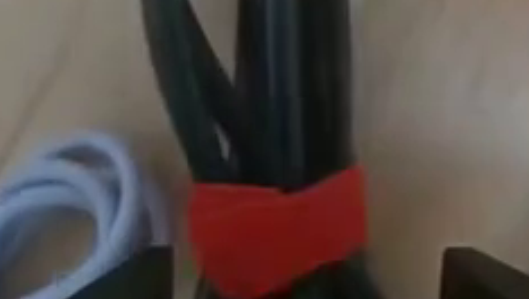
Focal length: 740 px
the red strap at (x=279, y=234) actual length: 2.9 cm.
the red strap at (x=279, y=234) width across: 1.7 cm.
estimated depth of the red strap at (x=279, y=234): 11.7 cm.
